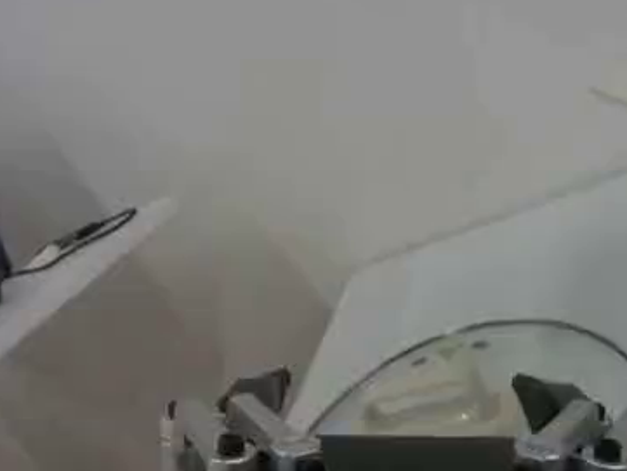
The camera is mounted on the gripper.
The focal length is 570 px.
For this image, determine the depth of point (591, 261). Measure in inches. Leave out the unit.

20.1

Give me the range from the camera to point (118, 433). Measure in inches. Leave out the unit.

42.5

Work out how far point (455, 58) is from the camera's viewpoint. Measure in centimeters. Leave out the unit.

64.8

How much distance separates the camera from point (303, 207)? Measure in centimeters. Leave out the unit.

78.7

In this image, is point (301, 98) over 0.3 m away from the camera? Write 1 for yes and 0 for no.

1

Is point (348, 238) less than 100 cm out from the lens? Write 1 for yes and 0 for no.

1

